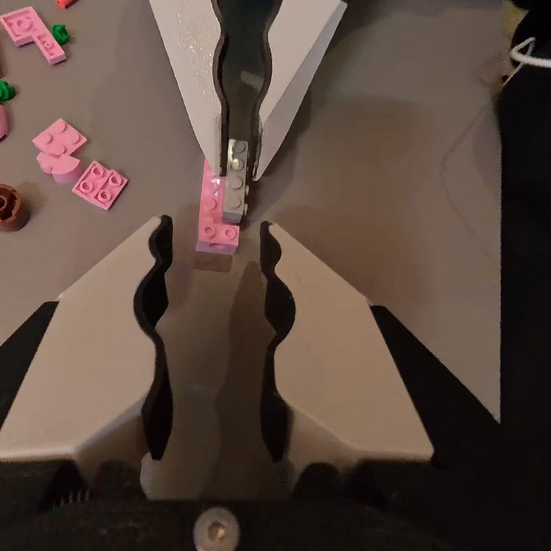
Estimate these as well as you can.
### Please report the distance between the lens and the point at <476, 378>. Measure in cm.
~17.8 cm

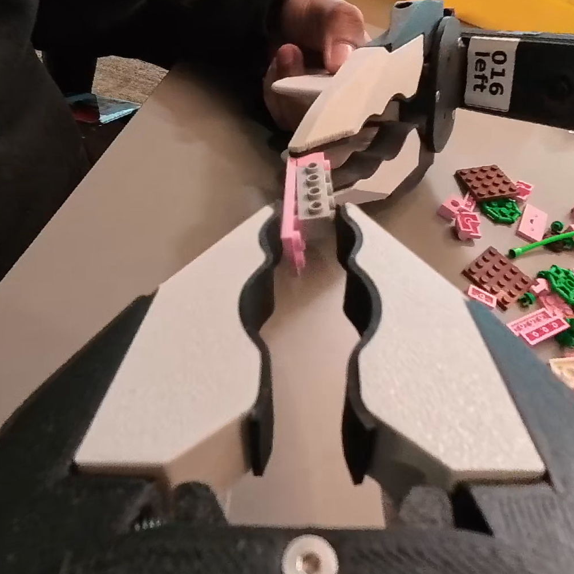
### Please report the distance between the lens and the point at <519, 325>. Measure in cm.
~24.0 cm

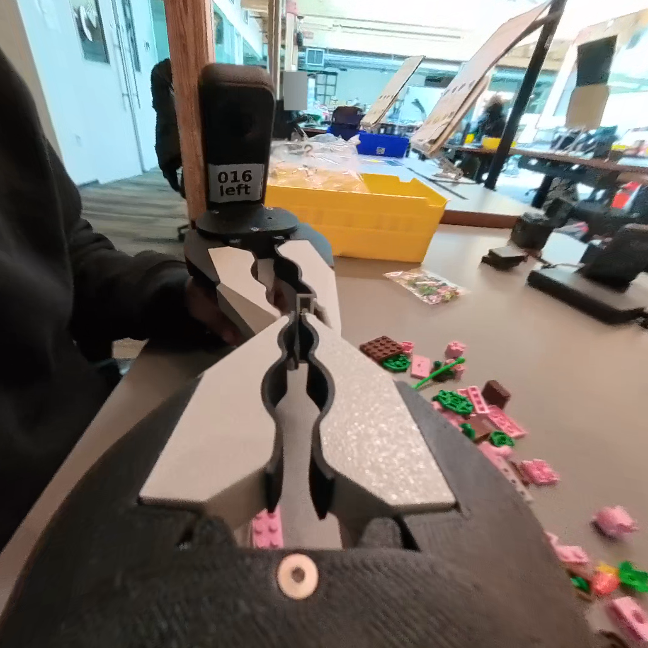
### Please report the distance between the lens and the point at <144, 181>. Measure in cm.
~427.0 cm

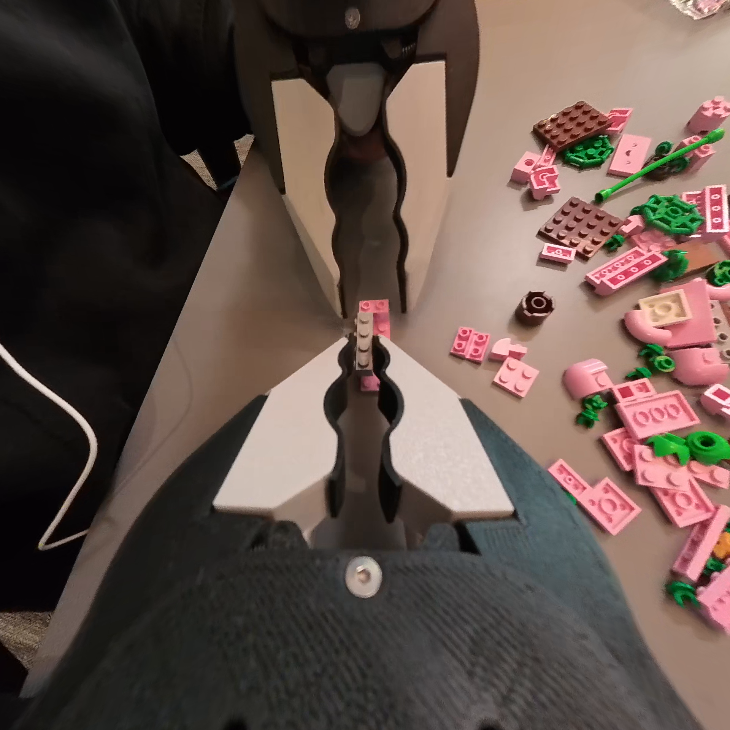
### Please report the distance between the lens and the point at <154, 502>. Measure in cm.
~6.5 cm

